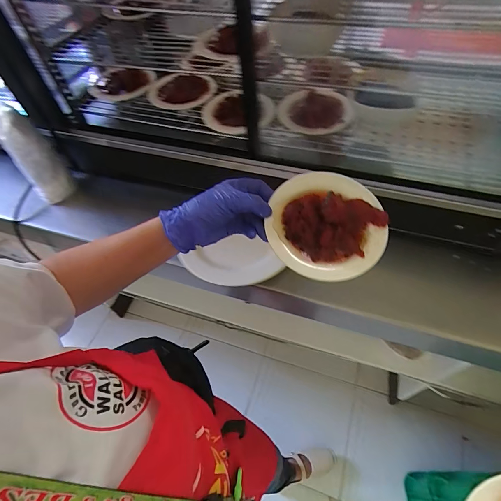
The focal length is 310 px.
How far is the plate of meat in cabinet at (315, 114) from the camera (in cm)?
63.2
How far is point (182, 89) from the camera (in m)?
0.685
